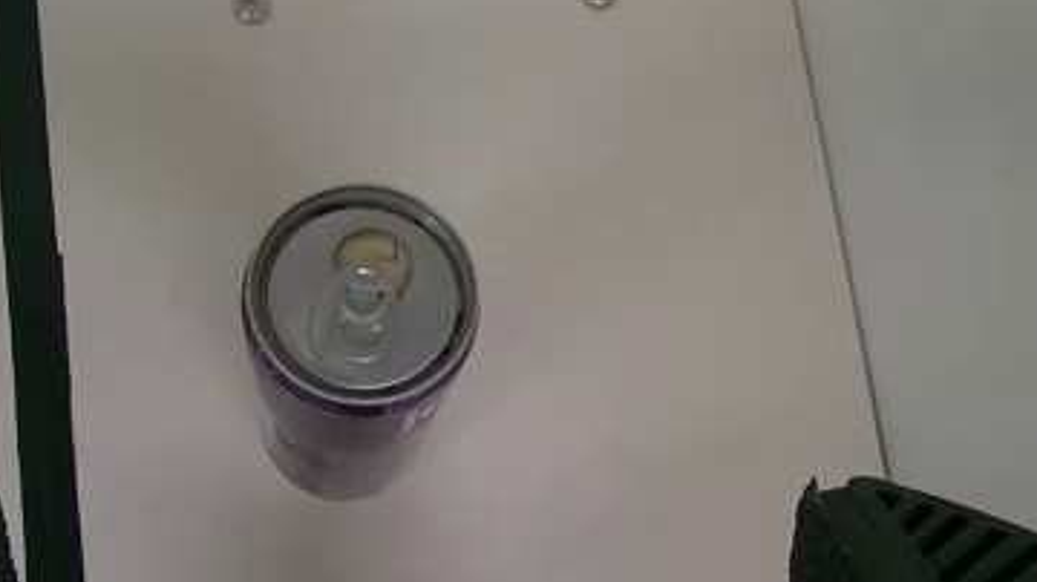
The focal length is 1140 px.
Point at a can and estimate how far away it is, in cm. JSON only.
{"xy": [358, 292], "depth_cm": 26.7}
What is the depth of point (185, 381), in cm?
40.7
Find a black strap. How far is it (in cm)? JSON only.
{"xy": [27, 191], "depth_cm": 41.1}
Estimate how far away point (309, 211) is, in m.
0.270
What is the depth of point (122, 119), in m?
0.421
